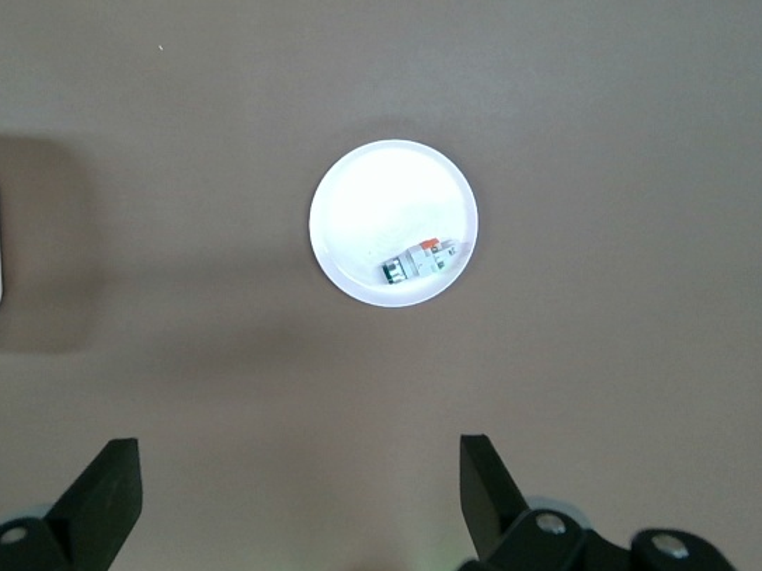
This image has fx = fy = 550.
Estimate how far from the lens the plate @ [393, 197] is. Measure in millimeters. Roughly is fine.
607 mm
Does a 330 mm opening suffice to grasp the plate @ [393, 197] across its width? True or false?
true
